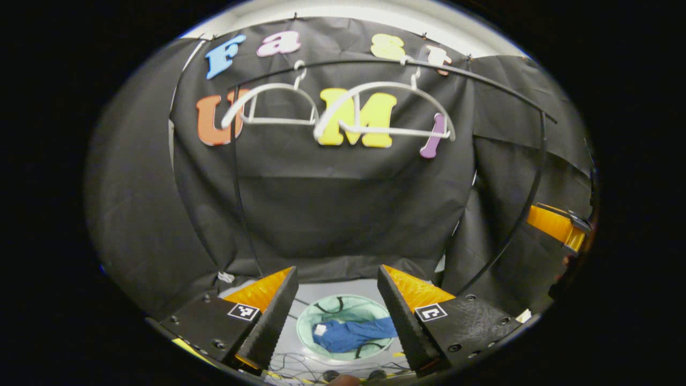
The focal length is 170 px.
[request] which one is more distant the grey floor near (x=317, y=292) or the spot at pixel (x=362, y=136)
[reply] grey floor near (x=317, y=292)
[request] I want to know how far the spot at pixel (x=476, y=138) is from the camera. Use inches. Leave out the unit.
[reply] 26.1
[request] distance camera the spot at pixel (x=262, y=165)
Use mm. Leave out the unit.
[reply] 667
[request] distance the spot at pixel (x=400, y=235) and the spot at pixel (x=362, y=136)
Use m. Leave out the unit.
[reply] 0.591
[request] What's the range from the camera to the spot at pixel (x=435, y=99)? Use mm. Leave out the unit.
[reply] 619
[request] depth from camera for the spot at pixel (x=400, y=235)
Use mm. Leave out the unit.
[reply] 857
